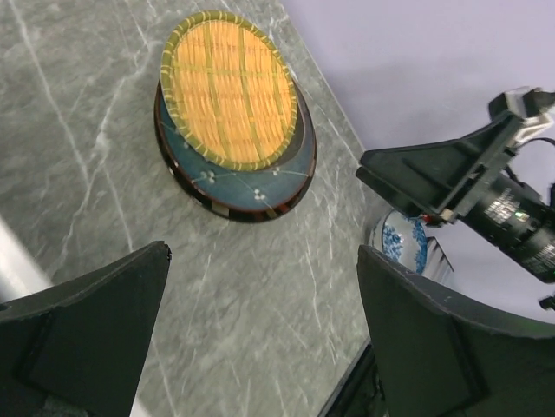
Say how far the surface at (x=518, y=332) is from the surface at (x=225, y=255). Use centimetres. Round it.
Best guess: 37cm.
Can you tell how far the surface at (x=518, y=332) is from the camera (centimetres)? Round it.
The surface at (x=518, y=332) sits about 6cm away.
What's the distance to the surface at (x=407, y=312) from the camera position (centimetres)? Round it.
Around 9cm.
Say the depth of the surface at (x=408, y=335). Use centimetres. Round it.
It's about 9cm away.
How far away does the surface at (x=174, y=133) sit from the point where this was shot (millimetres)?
Estimated at 352mm.
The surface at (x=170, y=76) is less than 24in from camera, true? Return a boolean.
true
